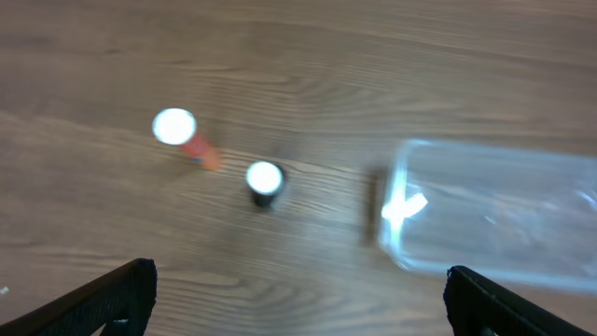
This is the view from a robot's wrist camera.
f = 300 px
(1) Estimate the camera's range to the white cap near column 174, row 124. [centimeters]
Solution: 27.8 cm from the camera.
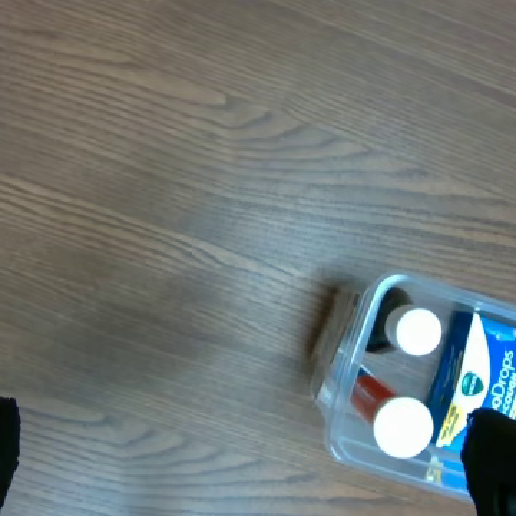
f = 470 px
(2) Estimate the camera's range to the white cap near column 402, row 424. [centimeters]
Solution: 26.1 cm from the camera.
